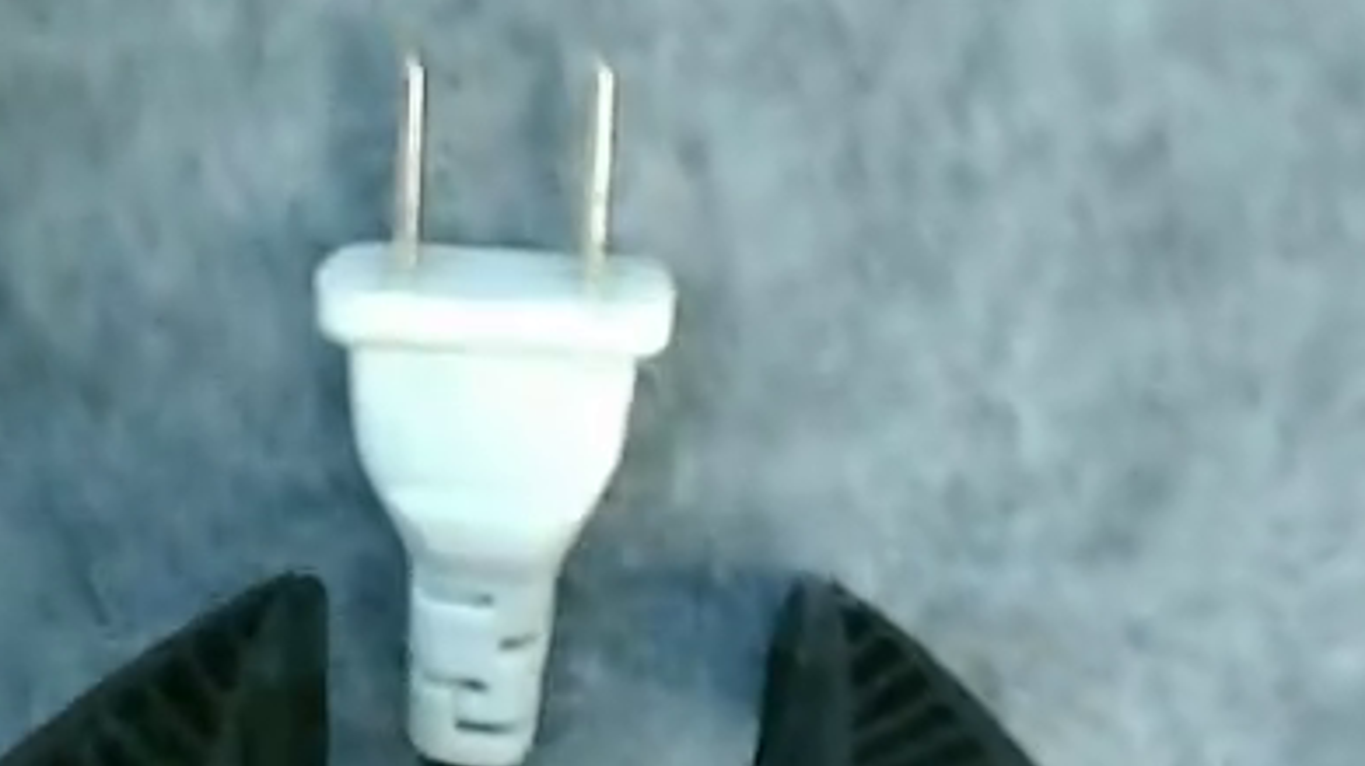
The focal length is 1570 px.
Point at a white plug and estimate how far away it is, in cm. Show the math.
Pixel: (491, 355)
Endpoints: (355, 437), (635, 375)
Span in the image = sqrt((635 - 355)**2 + (437 - 375)**2) = 287 px
Real span ~ 2.2 cm
Depth = focal length * real span / span in the image = 1570 * 2.2 / 287 = 12.0 cm
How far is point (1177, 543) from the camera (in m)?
0.124
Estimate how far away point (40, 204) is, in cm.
13.1
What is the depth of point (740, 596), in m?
0.131
